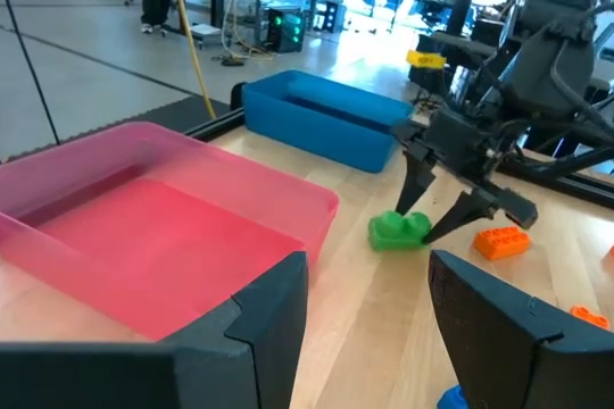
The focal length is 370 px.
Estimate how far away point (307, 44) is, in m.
4.62
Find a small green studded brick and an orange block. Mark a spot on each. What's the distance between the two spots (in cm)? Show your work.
Small green studded brick: at (398, 232), depth ~ 40.3 cm
Orange block: at (499, 243), depth ~ 42.7 cm
Gap in the image plane ~ 12.3 cm
Depth gap = 42.7 - 40.3 = 2.4 cm
Total distance = sqrt(gap in the image plane**2 + depth gap**2) = sqrt(12.3**2 + 2.4**2) = 12.5 cm
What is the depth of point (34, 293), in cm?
28.7
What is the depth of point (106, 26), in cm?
408.7
